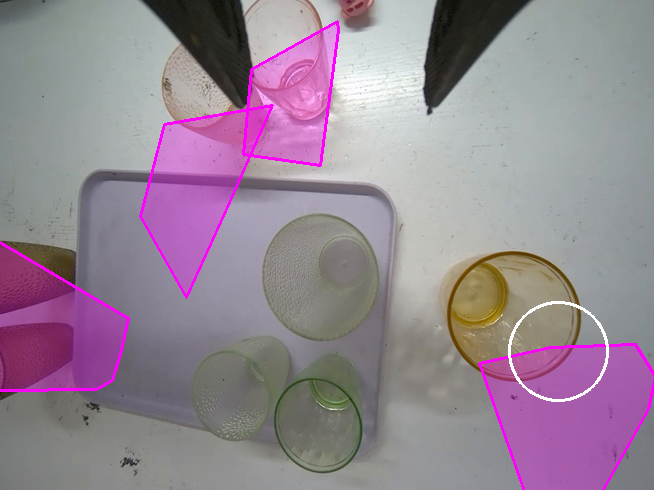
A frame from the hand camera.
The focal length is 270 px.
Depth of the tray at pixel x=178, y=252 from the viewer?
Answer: 0.335 m
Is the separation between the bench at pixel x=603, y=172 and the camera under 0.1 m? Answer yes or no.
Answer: no
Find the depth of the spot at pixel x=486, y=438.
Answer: 0.267 m
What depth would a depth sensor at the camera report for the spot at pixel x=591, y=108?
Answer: 0.245 m
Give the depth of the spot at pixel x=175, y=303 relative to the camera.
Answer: 0.336 m
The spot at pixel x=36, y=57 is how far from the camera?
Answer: 0.379 m
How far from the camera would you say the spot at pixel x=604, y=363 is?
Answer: 0.244 m
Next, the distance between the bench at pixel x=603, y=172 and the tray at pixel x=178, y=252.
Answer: 0.446 m
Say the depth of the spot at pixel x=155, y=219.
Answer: 0.341 m
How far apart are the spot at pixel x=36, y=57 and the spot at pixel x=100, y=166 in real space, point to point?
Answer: 0.164 m
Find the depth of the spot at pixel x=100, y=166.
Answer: 0.360 m
